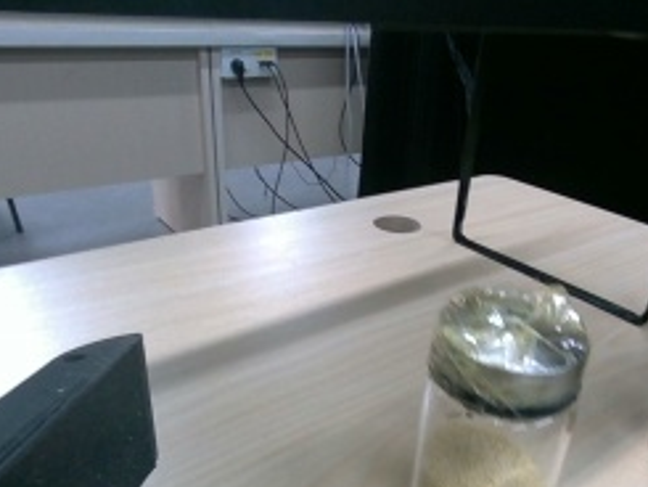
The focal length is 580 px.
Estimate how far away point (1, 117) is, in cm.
133.8
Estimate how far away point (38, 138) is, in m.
1.400
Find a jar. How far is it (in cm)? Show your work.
Position in the image: (509, 342)
Edge pixels: (421, 412), (566, 443)
Apparent span = √((566 - 421)² + (443 - 412)²) = 148 px
Physical span ≈ 5.4 cm
Distance from the camera = focal length × physical span / apparent span = 580 × 5.4 / 148 = 21.2 cm
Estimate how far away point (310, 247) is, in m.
0.530
